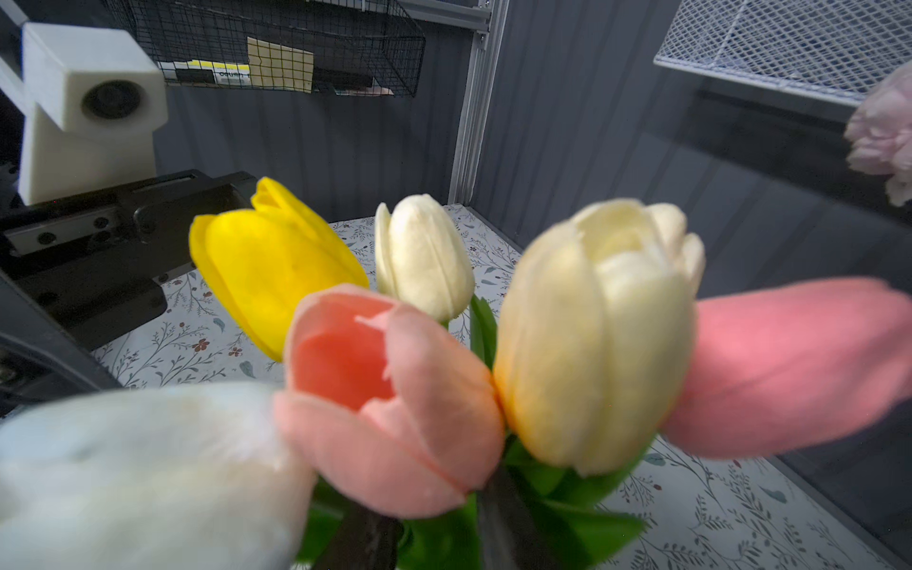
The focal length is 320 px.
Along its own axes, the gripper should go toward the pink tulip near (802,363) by 6.3 cm to the right and 5.0 cm up.
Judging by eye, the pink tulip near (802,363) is 5.6 cm from the camera.
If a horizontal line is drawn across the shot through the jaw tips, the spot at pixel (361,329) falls above it.
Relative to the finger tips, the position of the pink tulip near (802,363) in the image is higher.
